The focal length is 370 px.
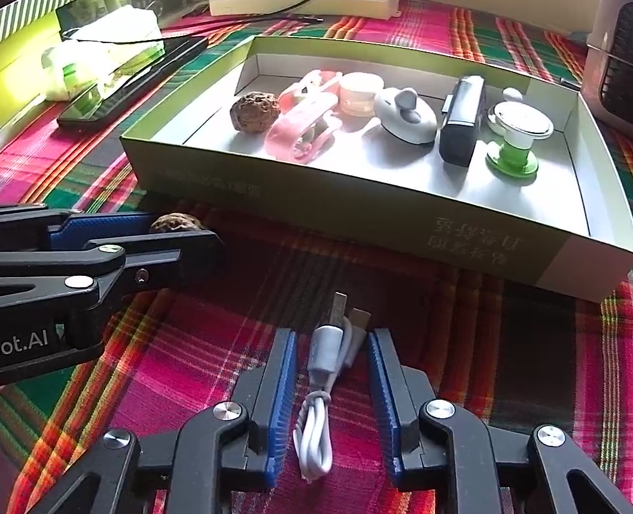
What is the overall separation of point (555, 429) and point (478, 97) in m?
0.18

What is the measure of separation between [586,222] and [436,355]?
0.12 m

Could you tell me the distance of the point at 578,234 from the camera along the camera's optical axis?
10.8 centimetres

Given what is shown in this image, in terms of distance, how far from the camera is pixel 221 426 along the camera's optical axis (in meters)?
0.07

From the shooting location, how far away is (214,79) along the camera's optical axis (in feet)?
0.71

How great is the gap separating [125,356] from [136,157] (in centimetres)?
9.8

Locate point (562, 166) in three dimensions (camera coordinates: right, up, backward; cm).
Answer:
(15.1, 5.5, -18.5)

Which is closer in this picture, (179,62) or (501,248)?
(501,248)

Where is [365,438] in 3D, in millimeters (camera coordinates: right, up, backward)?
(16, -60, -109)

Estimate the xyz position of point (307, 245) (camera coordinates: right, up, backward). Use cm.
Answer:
(-0.4, 0.5, -16.0)

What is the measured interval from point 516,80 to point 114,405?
28.1 cm

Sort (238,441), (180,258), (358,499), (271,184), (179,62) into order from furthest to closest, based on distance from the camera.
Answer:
(179,62) → (271,184) → (180,258) → (358,499) → (238,441)

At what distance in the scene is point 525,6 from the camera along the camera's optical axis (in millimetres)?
385

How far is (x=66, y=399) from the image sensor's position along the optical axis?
118 millimetres

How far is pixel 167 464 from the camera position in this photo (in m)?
0.07

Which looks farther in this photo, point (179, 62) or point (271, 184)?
point (179, 62)

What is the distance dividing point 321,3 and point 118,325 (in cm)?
42.0

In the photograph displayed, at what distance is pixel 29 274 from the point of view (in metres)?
0.07

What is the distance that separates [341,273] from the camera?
5.92 inches

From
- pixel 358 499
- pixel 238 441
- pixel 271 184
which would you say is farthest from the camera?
pixel 271 184

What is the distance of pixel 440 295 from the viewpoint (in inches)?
5.55

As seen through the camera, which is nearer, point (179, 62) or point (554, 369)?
point (554, 369)

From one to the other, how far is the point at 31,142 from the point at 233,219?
25.6 centimetres
